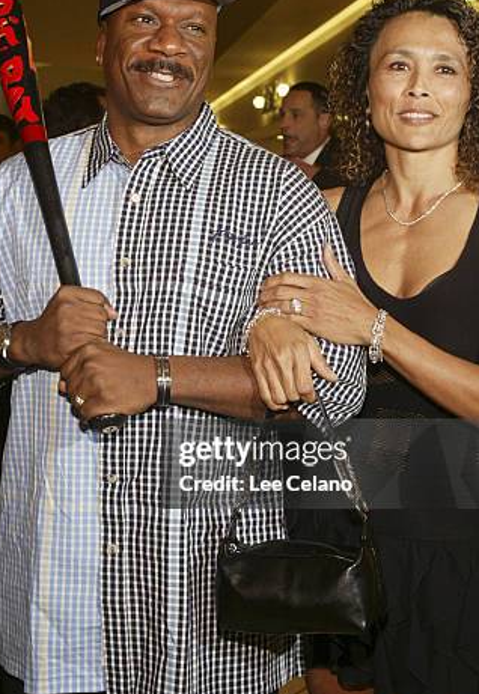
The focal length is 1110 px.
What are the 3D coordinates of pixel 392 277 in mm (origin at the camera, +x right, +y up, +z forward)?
(265, 120, 1915)

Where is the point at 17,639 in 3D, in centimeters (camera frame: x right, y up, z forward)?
(-33, -43, 165)

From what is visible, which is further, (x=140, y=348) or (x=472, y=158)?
(x=472, y=158)

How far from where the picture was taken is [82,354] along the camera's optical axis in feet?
4.82

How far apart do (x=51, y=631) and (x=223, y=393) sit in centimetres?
43

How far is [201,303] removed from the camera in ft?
5.21

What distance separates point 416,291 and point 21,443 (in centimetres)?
70

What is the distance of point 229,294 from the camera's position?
1.60 metres

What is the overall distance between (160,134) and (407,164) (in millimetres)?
526

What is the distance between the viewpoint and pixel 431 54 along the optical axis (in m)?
1.92

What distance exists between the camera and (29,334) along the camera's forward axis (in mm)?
1545

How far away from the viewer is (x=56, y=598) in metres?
1.60

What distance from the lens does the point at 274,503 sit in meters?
1.65

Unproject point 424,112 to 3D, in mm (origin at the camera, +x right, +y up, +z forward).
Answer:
(321, 409, 1919)

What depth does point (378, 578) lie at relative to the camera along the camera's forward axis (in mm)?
1618

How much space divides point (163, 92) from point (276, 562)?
707 millimetres

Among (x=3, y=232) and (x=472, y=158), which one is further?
(x=472, y=158)

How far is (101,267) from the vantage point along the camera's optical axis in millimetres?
1625

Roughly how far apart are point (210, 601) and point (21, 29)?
884 millimetres

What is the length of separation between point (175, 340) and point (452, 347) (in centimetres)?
51

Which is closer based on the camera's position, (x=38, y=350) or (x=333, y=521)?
(x=38, y=350)
